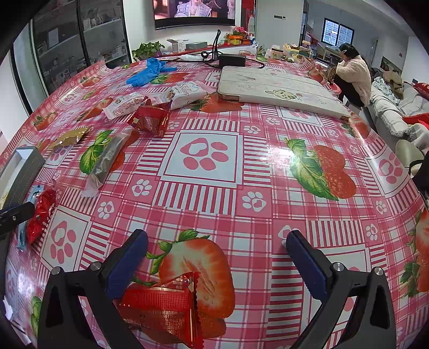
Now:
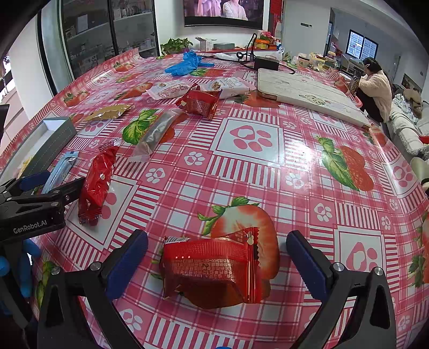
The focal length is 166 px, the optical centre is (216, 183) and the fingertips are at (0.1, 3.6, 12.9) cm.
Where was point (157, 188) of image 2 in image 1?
[107, 224]
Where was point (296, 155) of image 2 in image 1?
[257, 168]
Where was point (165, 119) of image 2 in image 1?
[115, 143]
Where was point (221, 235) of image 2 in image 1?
[168, 275]
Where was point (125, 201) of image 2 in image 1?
[83, 239]
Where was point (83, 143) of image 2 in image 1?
[48, 174]
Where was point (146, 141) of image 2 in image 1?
[95, 174]
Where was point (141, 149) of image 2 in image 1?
[91, 182]
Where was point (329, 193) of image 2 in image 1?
[299, 210]
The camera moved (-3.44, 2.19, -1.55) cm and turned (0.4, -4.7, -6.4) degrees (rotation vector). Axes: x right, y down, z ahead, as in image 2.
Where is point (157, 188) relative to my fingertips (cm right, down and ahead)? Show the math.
Same point in image 1: (107, 224)
Lens distortion: too large to triangulate
Depth ≈ 13.9 cm
Right of the camera ≈ -5.2 cm
Down from the camera ≈ 0.4 cm
Offset = (right, down, depth) − fingertips = (-5.2, 0.4, 13.9) − (0.1, 3.6, 12.9) = (-5.3, -3.2, 1.0) cm
If I closed now, would that point be between the fingertips? no
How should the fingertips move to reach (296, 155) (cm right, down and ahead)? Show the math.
Same point in image 1: (257, 168)
Lens distortion: too large to triangulate
Depth ≈ 16.2 cm
Right of the camera ≈ 8.6 cm
Down from the camera ≈ -3.0 cm
Offset = (right, down, depth) − fingertips = (8.6, -3.0, 16.2) − (0.1, 3.6, 12.9) = (8.5, -6.6, 3.3) cm
If I closed now, would that point be between the fingertips? no
